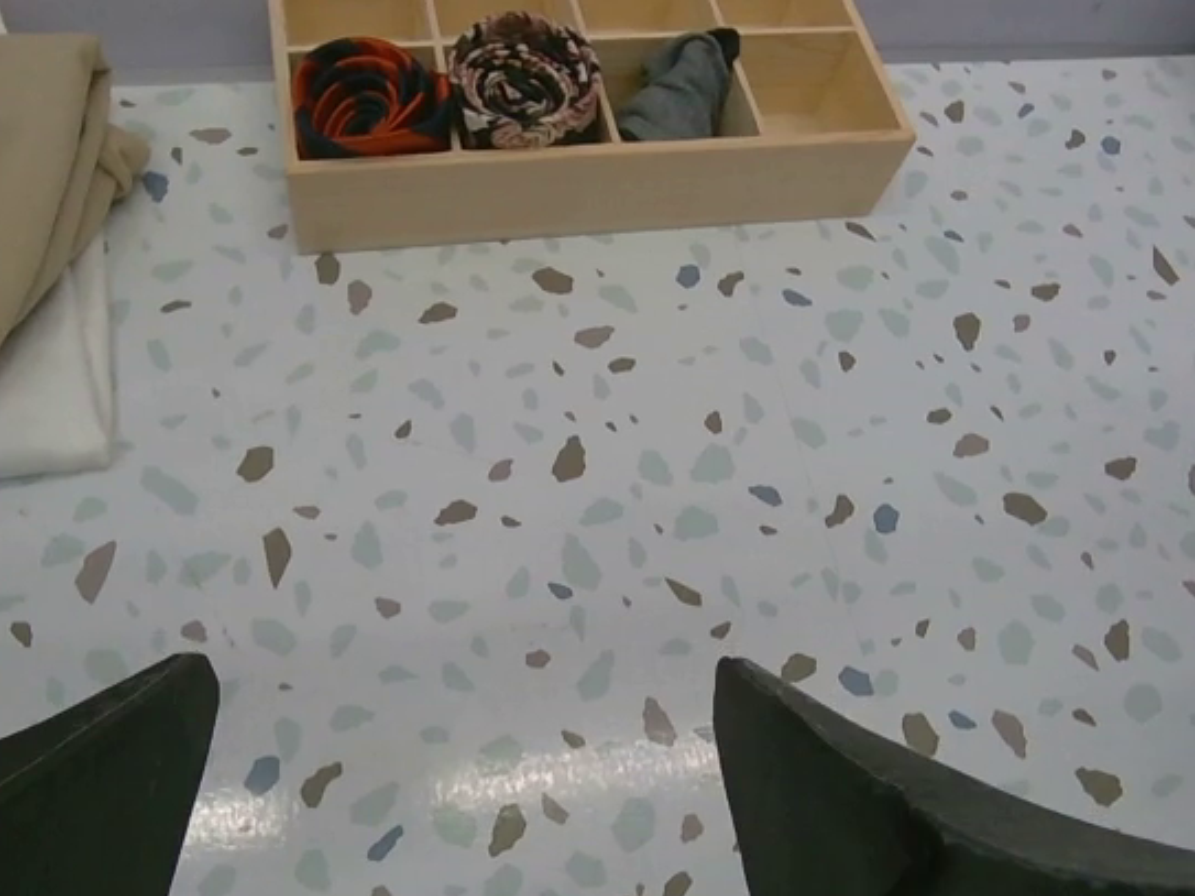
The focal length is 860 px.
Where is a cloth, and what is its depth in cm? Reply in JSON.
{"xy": [527, 75], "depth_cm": 41.2}
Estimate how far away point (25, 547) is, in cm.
35.4
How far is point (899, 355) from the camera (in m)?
0.433
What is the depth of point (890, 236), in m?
0.465
